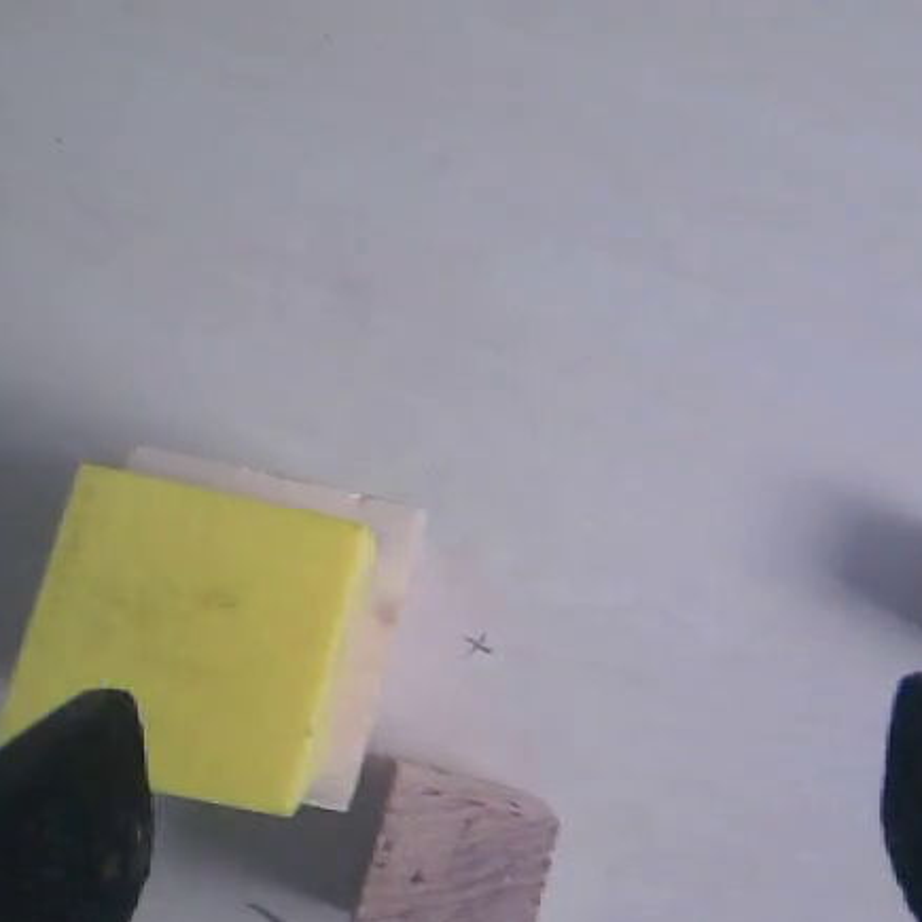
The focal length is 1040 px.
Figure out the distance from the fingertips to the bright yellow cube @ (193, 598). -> The gap is 11.1 cm.
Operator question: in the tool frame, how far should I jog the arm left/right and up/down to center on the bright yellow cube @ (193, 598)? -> Move 6.3 cm to the left and 2.5 cm down.
